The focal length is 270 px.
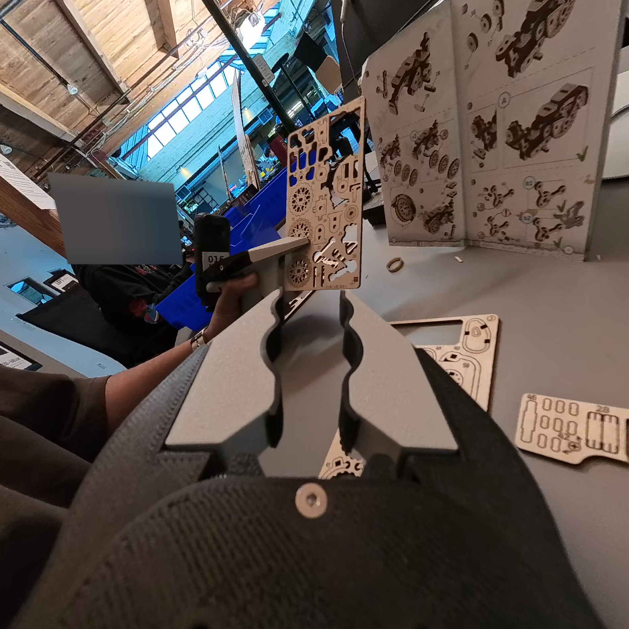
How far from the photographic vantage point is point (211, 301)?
1.186ft

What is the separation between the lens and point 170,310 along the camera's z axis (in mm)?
602

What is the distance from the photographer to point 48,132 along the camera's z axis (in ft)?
13.981

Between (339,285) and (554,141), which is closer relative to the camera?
(554,141)

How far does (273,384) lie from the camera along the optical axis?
7.8 cm

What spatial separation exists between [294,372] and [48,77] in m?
5.810

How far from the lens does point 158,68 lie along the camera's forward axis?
4.790m

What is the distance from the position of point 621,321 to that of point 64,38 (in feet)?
18.667

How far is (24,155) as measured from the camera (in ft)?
13.849

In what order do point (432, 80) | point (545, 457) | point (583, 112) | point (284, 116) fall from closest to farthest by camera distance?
point (545, 457)
point (583, 112)
point (432, 80)
point (284, 116)

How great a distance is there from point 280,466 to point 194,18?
726.4cm

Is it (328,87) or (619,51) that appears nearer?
(619,51)

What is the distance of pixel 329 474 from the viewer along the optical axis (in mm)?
175

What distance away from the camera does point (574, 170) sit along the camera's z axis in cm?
15.3

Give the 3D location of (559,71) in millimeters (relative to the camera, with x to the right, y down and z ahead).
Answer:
(128, -127, 142)

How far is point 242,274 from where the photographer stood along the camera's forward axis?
0.302 m

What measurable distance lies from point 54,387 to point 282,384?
30.2 centimetres

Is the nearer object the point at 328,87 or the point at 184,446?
the point at 184,446

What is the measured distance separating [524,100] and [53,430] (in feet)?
1.755

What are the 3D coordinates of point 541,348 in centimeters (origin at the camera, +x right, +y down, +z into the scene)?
(12.5, 1.9, 14.8)

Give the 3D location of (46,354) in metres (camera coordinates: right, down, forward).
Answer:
(-3.398, 0.514, 3.381)

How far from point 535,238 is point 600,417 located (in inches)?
4.95

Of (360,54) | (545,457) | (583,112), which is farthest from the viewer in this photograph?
(360,54)
